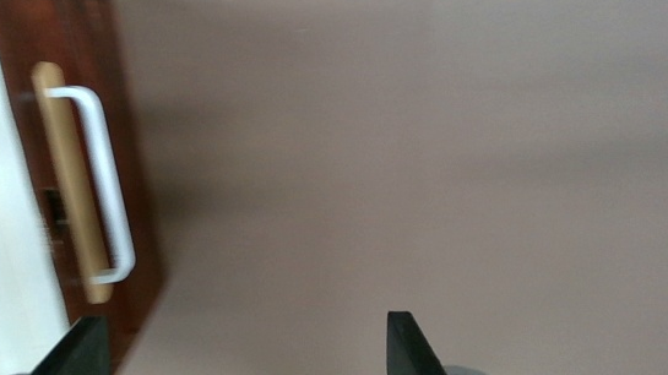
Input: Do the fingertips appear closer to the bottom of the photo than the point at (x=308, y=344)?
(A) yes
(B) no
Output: (B) no
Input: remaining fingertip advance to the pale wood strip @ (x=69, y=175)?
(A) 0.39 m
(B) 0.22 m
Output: (B) 0.22 m
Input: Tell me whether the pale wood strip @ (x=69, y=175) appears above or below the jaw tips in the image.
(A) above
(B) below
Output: (A) above
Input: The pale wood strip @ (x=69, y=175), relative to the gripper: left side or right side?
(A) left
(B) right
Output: (A) left
